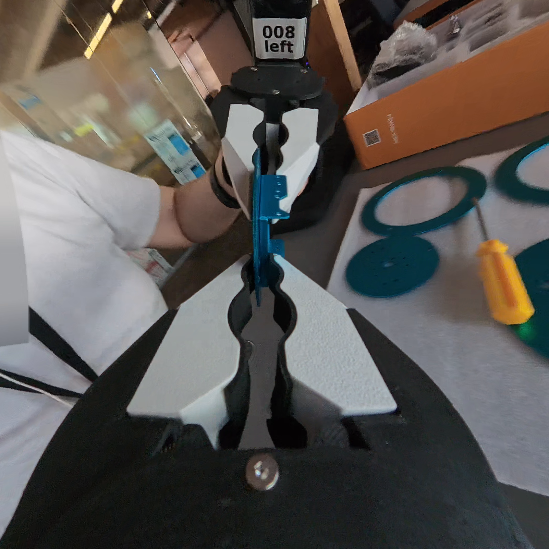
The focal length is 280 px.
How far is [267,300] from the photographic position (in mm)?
319

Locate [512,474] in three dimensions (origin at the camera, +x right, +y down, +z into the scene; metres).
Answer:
(0.110, 0.093, 0.130)

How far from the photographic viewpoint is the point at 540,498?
0.122 meters

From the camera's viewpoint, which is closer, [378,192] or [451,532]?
[451,532]

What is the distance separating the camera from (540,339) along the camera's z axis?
161mm

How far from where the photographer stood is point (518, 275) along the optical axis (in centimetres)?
19.5

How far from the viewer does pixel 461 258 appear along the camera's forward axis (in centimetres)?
22.9

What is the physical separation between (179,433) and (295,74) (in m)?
0.255

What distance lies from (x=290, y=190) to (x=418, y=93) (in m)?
0.292

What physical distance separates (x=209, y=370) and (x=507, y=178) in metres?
0.324

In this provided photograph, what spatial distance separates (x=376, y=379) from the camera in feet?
0.234

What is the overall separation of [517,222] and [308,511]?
0.274 m

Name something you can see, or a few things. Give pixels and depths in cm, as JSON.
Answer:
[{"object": "bracket", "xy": [267, 199], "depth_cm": 12.2}, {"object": "small blue disc", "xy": [392, 265], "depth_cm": 25.7}, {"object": "orange box", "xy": [472, 93], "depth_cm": 32.4}, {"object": "yellow-handled screwdriver", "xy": [504, 285], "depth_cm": 17.7}]

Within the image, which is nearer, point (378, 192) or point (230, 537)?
point (230, 537)

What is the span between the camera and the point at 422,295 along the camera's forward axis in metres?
0.223

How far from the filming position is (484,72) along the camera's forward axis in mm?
307

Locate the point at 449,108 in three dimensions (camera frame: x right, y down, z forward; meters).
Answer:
(0.208, -0.199, 0.341)

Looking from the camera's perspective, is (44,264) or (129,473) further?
(44,264)
